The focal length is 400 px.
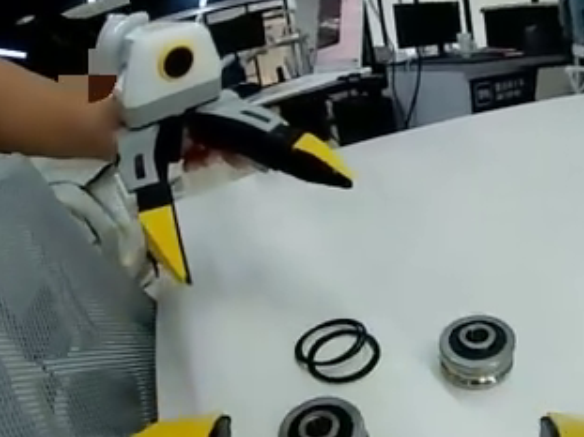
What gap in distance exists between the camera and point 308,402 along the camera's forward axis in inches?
7.08

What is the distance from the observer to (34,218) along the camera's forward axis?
261 millimetres

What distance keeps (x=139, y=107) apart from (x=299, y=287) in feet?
0.600

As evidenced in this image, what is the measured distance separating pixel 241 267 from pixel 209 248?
0.072m

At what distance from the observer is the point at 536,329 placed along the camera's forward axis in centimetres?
19.9

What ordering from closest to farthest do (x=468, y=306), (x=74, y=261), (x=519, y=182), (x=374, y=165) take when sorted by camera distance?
1. (x=468, y=306)
2. (x=74, y=261)
3. (x=519, y=182)
4. (x=374, y=165)

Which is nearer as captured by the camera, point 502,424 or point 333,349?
point 502,424

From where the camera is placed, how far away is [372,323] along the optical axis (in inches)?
9.87

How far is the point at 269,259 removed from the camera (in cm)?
36.9

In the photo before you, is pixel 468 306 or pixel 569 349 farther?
pixel 468 306

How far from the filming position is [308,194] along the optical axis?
1.663 feet

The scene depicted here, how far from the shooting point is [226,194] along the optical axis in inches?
23.48

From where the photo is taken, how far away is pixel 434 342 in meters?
0.218

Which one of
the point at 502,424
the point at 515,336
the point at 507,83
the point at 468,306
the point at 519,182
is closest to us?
the point at 502,424

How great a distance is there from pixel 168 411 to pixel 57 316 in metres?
0.097

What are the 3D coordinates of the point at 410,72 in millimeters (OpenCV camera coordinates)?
(688, -901, 2230)

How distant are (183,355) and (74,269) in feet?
0.363

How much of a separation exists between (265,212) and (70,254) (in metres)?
0.250

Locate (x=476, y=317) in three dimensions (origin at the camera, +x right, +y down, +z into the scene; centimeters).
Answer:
(10.1, 5.6, 20.0)

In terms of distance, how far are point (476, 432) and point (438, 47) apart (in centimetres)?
267.9

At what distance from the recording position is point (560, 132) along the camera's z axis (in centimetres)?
52.9

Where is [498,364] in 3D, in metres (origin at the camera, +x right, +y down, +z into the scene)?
(0.103, 0.076, 0.173)

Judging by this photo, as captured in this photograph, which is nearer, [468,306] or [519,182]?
[468,306]
